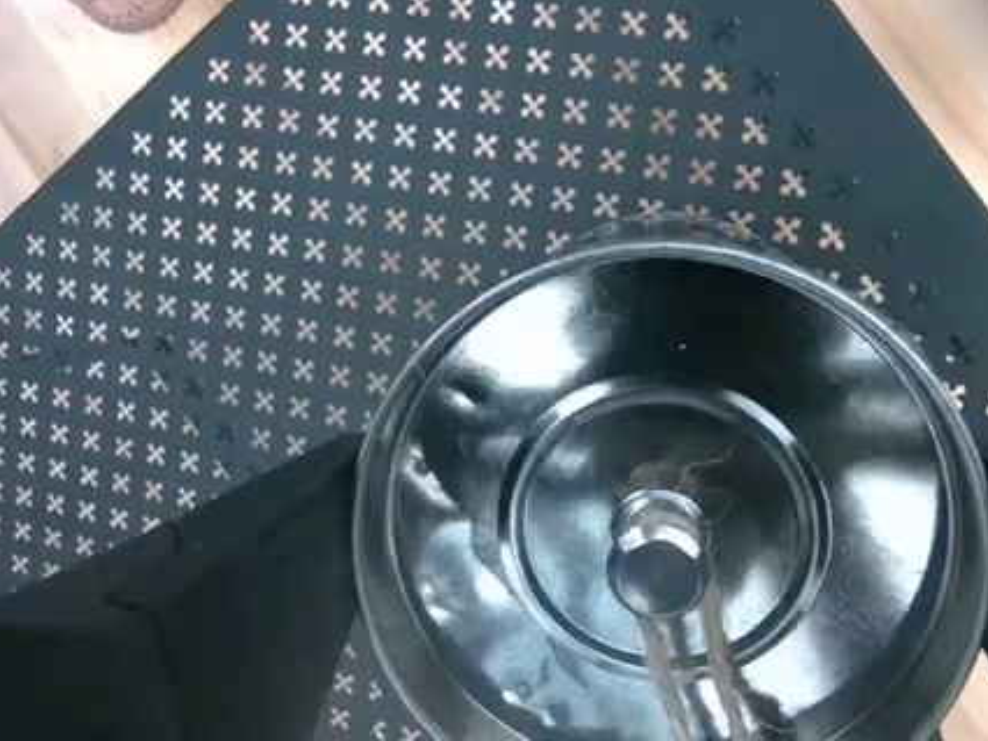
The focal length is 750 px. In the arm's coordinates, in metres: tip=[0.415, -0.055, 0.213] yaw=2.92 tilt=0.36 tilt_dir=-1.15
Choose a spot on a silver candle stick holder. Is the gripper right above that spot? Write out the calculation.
Silver candle stick holder: at (675, 514)
Where the gripper would land: (658, 453)
Error right in the image ≈ 0.005 m
Error up in the image ≈ -0.002 m
Image right, in the arm's axes = (cos(yaw), sin(yaw)) = (cos(2.92), sin(2.92)) = (-0.976, 0.220)
Image up, in the arm's axes = (-sin(yaw), cos(yaw)) = (-0.220, -0.976)
Move = error right · image right + error up · image up = 0.005 · (-0.976, 0.220) + (-0.002) · (-0.220, -0.976) = (-0.004, 0.003) m
Target = tip + move = (0.415, -0.055) + (-0.004, 0.003) = (0.411, -0.052) m
Length of the move = √((-0.004)² + 0.003²) = 0.005 m
Lined up (within 0.02 m)? 0.005 < 0.02, so yes
